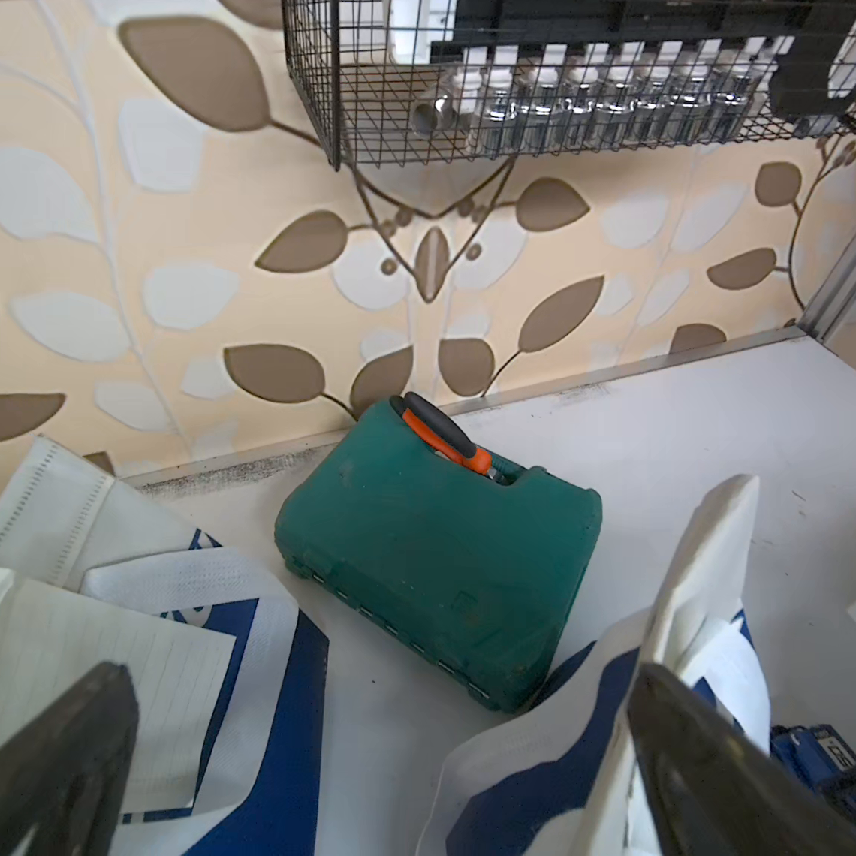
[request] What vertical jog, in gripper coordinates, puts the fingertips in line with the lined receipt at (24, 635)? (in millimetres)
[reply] 59 millimetres down
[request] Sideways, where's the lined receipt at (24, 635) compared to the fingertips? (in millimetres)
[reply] 125 millimetres left
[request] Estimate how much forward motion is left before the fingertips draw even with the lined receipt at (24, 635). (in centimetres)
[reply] ~6 centimetres
